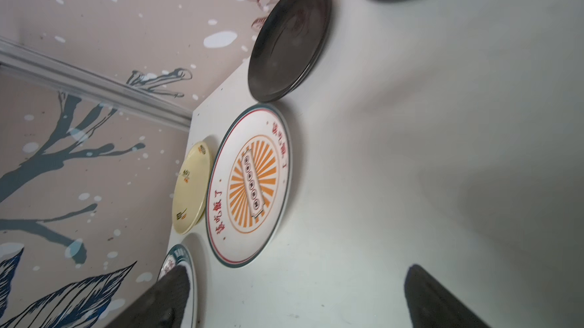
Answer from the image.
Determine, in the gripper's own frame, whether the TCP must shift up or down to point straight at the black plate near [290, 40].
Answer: up
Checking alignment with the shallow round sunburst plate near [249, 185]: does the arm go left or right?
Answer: left
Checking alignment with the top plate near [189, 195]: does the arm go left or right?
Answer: left
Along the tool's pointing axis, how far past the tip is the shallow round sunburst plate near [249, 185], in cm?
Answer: 16.5 cm
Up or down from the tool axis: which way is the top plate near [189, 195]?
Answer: down
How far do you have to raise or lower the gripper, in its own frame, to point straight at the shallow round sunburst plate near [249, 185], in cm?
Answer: down 7.4 cm
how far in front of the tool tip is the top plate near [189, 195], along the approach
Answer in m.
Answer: 0.279 m
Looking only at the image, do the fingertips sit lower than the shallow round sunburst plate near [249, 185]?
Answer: yes
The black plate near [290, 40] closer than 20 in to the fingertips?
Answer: yes
